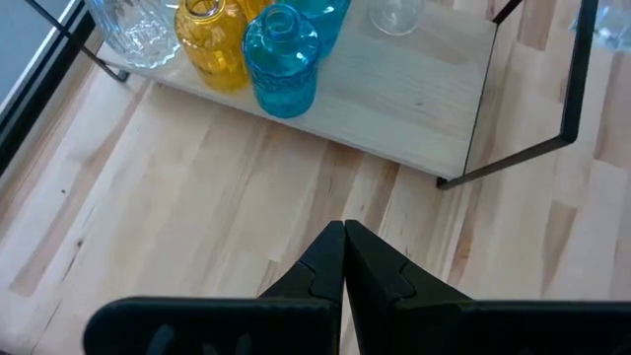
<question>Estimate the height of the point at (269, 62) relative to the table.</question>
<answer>around 13.2 centimeters</answer>
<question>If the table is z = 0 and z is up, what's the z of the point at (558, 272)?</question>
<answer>around 0.0 centimeters</answer>
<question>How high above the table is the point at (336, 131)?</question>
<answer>around 4.4 centimeters</answer>
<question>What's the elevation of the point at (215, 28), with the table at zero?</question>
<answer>around 13.2 centimeters</answer>
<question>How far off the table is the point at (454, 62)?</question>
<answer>around 4.5 centimeters</answer>
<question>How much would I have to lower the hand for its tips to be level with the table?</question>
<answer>around 24.4 centimeters</answer>
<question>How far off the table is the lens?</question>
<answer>around 35.5 centimeters</answer>
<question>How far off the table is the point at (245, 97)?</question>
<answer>around 4.5 centimeters</answer>
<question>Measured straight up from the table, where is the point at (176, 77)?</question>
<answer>around 4.5 centimeters</answer>
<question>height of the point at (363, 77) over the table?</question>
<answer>around 4.5 centimeters</answer>
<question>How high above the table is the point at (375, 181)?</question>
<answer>around 0.0 centimeters</answer>
